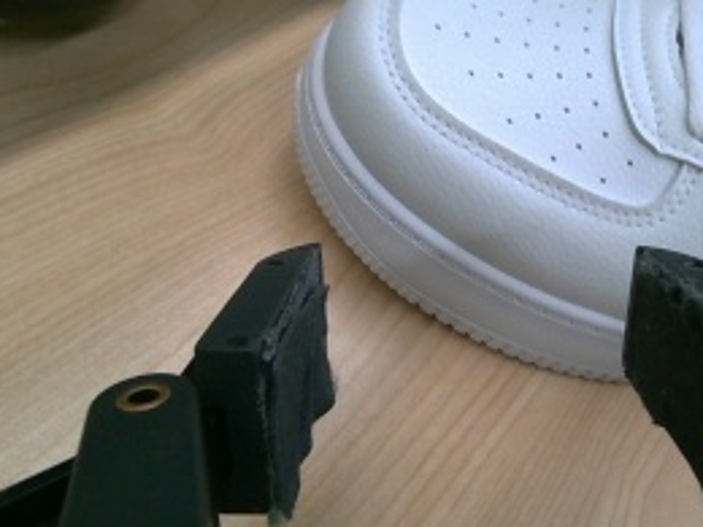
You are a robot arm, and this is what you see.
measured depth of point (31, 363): 143 millimeters.
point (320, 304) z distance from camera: 97 millimeters.
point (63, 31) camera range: 193 millimeters.
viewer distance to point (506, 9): 146 millimeters.
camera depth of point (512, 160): 131 millimeters.
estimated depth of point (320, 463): 142 millimeters.
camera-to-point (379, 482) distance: 142 millimeters.
